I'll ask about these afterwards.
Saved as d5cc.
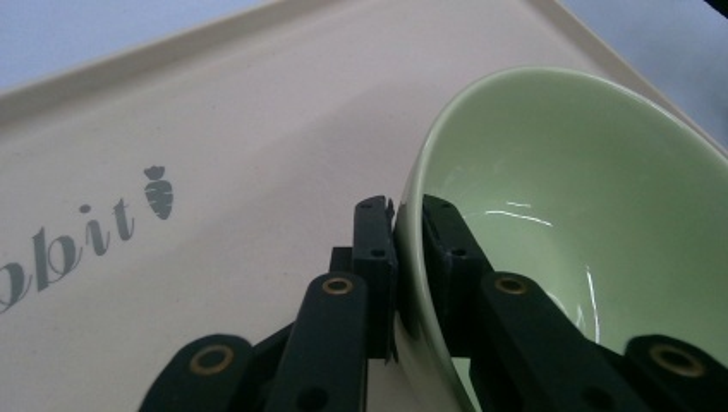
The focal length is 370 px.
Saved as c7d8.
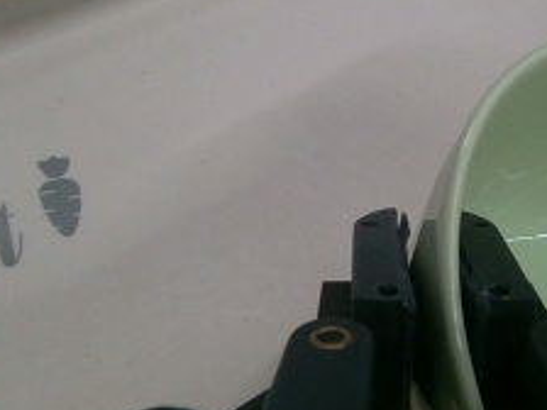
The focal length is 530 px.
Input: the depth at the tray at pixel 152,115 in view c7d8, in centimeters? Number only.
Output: 14.2
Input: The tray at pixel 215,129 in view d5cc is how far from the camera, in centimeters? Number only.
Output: 13.9
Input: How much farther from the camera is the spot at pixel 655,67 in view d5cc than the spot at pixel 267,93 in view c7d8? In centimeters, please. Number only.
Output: 10.8
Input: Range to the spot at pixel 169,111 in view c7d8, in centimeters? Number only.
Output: 14.4
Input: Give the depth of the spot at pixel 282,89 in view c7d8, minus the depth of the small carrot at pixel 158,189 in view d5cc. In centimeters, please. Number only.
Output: 3.0
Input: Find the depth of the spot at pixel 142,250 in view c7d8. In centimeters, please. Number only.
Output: 12.7
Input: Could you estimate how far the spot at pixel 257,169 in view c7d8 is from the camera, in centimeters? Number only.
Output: 14.1
